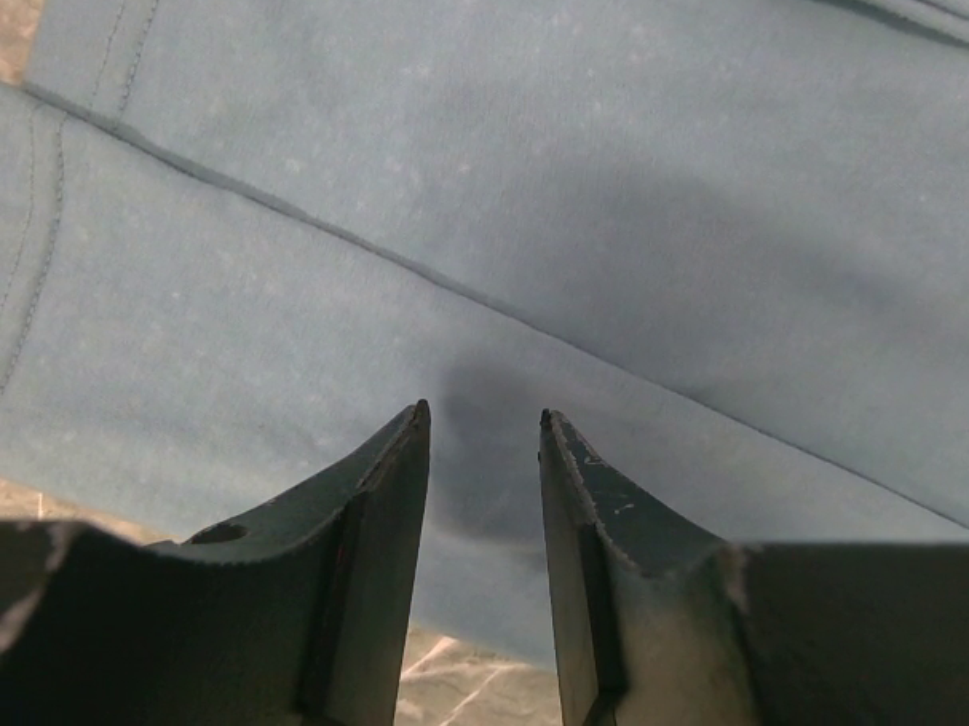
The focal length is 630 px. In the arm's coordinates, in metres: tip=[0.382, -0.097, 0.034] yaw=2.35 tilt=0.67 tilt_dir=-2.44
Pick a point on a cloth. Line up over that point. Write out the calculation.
Cloth: at (690, 206)
Spot straight below the gripper: (483, 394)
Offset right in the image ≈ 0.053 m
Offset up in the image ≈ 0.051 m
Image right, in the arm's axes = (cos(yaw), sin(yaw)) = (cos(2.35), sin(2.35)) = (-0.703, 0.711)
Image up, in the arm's axes = (-sin(yaw), cos(yaw)) = (-0.711, -0.703)
Move = offset right × image right + offset up × image up = 0.053 × (-0.703, 0.711) + 0.051 × (-0.711, -0.703) = (-0.074, 0.002) m
Goal = tip + move = (0.382, -0.097) + (-0.074, 0.002) = (0.308, -0.095) m
Length of the move = √((-0.074)² + 0.002²) = 0.074 m
Lined up before moving (within 0.02 m)? 0.074 ≥ 0.02, so no
